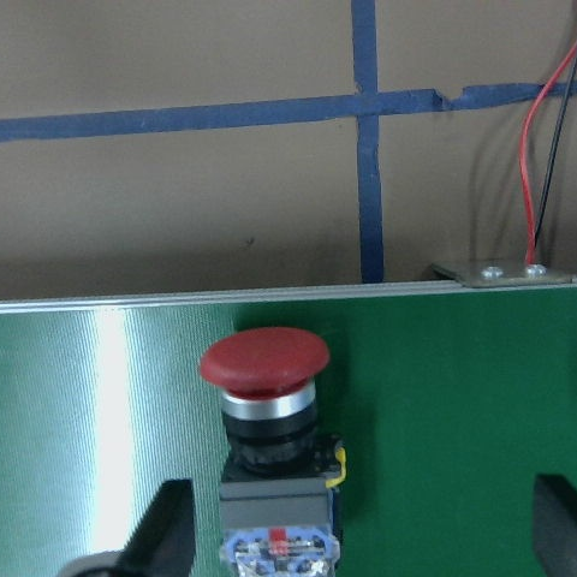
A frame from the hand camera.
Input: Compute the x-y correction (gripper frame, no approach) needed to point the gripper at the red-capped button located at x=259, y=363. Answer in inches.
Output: Move 1.2 in left and 1.4 in up.
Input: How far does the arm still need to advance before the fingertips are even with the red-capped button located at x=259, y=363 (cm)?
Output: Close to 1.0 cm.
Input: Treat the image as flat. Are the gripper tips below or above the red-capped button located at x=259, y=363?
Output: In the image, the gripper tips are below the red-capped button located at x=259, y=363.
